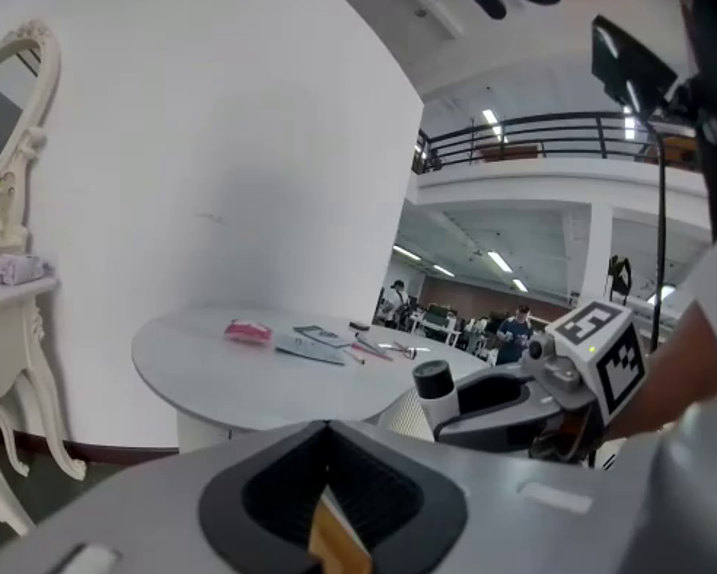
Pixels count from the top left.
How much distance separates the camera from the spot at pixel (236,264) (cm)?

66.7 centimeters.

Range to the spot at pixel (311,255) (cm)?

84.1 centimeters.

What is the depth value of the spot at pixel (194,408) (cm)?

17.2 centimeters.

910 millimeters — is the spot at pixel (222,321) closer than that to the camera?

Yes.

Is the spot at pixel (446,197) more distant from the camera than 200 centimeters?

Yes.

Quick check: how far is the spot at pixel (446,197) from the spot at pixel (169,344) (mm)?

3428 millimeters.

